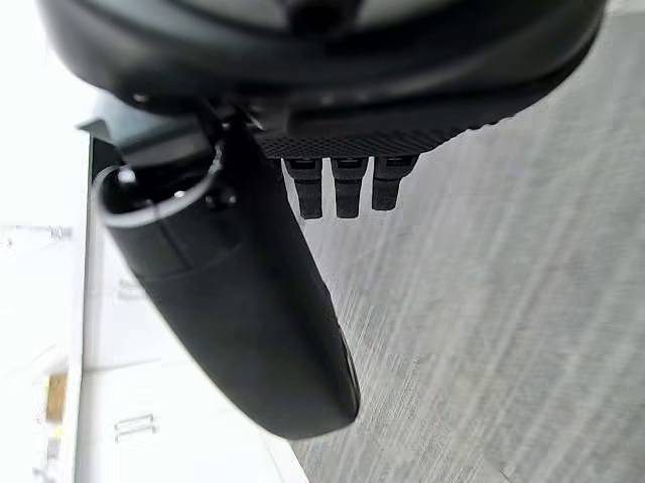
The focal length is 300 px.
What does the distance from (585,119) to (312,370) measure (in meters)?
0.70

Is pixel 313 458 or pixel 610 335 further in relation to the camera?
pixel 313 458

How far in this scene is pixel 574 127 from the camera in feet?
1.78

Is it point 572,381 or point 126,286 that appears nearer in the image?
point 572,381

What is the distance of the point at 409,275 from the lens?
81.0 centimetres

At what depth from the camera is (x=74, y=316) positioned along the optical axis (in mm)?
1168

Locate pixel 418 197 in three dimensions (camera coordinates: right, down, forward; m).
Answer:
(0.239, -0.129, 0.802)

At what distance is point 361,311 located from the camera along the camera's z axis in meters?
0.95

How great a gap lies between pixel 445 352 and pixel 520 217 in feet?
1.13

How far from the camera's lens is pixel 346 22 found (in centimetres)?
4.1

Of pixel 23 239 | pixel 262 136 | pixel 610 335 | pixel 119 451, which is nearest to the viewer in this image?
pixel 262 136

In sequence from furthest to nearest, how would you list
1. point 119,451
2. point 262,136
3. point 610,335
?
point 119,451 → point 610,335 → point 262,136

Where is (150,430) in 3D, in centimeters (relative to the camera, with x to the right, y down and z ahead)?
(-64.7, 67.0, 110.1)

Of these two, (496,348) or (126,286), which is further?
(126,286)

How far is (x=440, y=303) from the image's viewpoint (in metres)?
0.73

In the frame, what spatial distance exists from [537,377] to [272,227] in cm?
69.8

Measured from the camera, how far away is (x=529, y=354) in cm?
58.0

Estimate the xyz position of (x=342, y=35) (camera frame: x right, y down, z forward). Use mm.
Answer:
(2, -29, 42)

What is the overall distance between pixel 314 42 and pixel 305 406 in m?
0.07

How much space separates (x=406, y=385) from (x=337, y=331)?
0.83 m

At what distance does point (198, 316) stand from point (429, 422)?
0.85m

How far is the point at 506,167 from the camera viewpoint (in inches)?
24.85

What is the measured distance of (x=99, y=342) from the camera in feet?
4.18
